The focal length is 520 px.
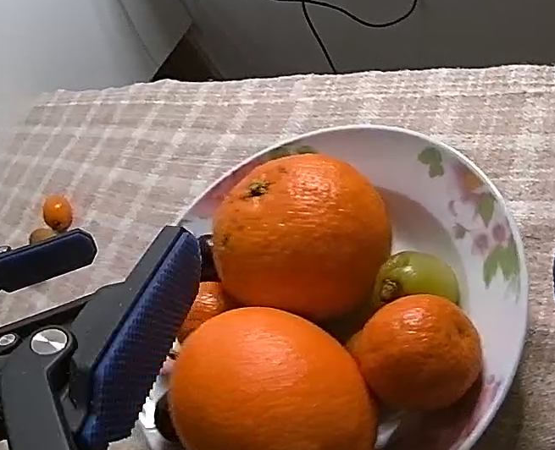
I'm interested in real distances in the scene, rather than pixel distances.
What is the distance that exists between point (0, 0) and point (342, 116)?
487 mm

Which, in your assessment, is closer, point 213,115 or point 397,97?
point 397,97

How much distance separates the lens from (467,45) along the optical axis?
0.58 metres

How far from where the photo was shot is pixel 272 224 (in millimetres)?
193

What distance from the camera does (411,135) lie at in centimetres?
22.1

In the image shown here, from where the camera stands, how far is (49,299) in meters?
0.35

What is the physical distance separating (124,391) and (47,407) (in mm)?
18

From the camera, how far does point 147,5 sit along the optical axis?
0.71 meters

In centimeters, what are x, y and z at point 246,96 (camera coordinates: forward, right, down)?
(36.5, -2.3, -9.0)

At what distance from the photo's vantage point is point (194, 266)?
12.4cm

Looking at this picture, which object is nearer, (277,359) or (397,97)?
(277,359)

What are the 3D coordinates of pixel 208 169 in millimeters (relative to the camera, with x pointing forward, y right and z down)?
(339, -45, -35)

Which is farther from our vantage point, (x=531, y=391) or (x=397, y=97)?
(x=397, y=97)

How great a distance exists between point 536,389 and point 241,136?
0.783ft

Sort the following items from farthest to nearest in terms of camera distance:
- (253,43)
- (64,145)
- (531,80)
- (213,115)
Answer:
1. (253,43)
2. (64,145)
3. (213,115)
4. (531,80)

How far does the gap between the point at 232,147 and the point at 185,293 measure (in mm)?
231

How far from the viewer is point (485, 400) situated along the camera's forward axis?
0.494ft

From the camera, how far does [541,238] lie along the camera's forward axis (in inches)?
7.87

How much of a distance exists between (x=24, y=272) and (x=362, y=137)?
0.18m

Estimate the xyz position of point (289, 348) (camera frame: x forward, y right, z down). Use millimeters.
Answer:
(154, 3, 37)

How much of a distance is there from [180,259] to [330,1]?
0.58 m

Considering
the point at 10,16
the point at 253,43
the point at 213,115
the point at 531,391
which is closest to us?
the point at 531,391

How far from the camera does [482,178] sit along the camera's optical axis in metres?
0.19
